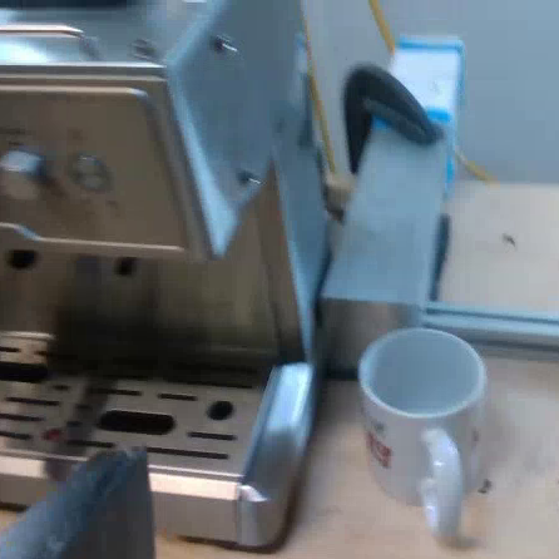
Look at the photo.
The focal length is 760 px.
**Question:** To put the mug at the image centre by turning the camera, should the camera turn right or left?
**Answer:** Right

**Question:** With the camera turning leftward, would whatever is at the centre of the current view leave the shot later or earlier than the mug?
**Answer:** Later

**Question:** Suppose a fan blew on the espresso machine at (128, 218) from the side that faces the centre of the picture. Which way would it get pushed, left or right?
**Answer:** Left

